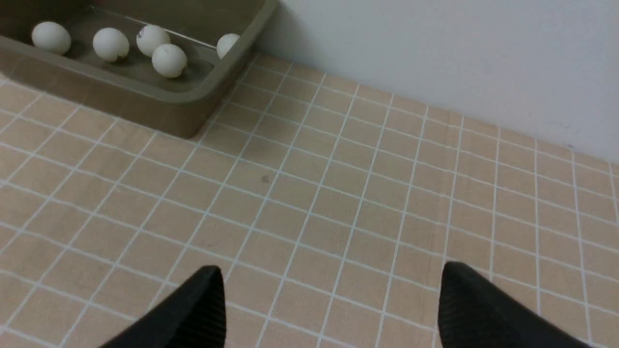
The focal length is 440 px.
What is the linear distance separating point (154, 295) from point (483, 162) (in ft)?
1.291

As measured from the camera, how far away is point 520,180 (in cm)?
52.4

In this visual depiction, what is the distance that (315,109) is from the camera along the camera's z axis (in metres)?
0.549

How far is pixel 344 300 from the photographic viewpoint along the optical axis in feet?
1.314

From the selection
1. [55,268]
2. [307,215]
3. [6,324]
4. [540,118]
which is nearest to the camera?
[6,324]

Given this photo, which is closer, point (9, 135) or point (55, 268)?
point (55, 268)

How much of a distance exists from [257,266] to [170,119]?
0.178m

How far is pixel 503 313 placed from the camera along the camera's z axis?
0.087 meters

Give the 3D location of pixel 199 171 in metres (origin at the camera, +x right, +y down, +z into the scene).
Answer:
(-0.127, -0.011, 0.467)

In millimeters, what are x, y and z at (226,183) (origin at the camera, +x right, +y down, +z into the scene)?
(-98, 2, 462)

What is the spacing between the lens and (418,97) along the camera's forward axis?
0.587 m

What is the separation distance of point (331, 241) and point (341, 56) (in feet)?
0.862

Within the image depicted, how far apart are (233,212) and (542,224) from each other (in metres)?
0.336

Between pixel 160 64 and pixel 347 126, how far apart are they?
0.235 metres

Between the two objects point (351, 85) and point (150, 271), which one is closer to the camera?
point (150, 271)

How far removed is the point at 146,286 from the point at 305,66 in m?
0.353

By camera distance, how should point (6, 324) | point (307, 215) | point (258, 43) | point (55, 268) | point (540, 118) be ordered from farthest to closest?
point (258, 43)
point (540, 118)
point (307, 215)
point (55, 268)
point (6, 324)

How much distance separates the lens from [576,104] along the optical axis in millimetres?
522

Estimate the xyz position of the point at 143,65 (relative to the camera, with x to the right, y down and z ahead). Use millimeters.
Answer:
(-219, -145, 551)

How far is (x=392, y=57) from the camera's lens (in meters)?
0.551

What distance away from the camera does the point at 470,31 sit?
493mm

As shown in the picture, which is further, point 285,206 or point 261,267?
point 285,206

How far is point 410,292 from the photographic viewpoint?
0.415 m
